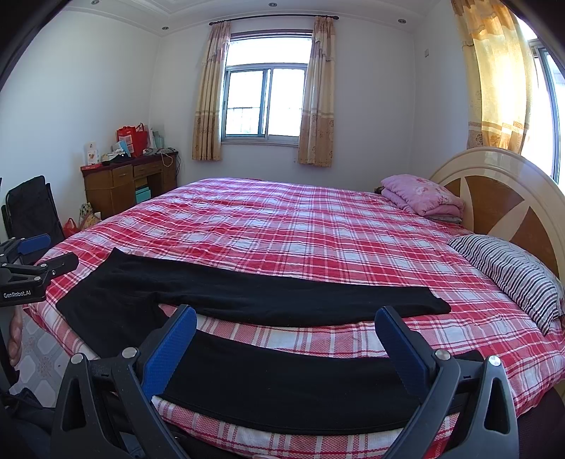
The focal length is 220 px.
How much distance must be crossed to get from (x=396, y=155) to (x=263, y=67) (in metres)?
1.871

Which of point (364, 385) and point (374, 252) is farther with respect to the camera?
point (374, 252)

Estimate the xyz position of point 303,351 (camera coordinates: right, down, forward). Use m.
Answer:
(0.026, 0.160, 0.284)

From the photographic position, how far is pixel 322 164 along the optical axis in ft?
7.091

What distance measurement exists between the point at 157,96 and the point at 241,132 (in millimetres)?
1458

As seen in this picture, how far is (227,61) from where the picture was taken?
1.949 metres

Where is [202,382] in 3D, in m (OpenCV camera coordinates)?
(-0.106, 0.183, 0.221)

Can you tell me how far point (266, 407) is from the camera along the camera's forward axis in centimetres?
20.6

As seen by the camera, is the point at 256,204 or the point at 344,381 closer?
the point at 344,381

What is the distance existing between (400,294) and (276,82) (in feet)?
8.508

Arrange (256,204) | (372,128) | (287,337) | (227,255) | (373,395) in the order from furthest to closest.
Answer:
(372,128) → (256,204) → (227,255) → (287,337) → (373,395)

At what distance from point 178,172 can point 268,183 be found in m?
1.776

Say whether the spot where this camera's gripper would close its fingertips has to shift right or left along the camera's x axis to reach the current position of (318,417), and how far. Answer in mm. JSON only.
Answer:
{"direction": "right", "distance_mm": 39}

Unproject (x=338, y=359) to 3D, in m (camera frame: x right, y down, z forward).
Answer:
(0.077, 0.169, 0.269)

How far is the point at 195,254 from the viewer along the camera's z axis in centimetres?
51.7

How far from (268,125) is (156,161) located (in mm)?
1366

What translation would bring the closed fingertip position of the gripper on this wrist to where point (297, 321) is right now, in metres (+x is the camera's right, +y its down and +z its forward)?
(0.019, 0.090, 0.195)

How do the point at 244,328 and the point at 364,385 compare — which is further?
the point at 244,328

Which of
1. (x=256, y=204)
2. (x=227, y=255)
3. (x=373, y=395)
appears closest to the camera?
(x=373, y=395)

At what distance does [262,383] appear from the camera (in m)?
0.239

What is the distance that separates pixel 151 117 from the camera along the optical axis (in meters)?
2.246

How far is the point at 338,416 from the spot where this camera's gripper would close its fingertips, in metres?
0.197

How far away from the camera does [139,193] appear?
197.0cm

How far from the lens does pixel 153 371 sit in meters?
0.060

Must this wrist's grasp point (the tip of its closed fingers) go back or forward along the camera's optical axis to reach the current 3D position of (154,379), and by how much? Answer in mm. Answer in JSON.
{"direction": "back", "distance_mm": 70}

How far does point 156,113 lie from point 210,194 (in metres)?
2.365

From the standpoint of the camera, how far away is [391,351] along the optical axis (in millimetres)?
85
